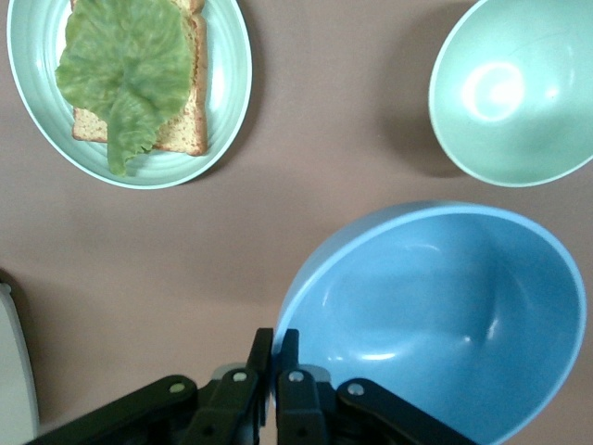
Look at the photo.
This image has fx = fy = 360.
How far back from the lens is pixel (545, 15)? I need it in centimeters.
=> Roughly 25.2 cm.
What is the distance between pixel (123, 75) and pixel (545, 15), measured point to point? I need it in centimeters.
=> Roughly 31.6 cm.
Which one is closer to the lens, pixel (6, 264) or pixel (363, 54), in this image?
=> Pixel (363, 54).
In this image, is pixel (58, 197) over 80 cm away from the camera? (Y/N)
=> N.
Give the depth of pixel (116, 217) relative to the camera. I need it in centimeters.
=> Roughly 35.5 cm.
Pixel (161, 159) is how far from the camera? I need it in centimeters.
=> Roughly 32.4 cm.
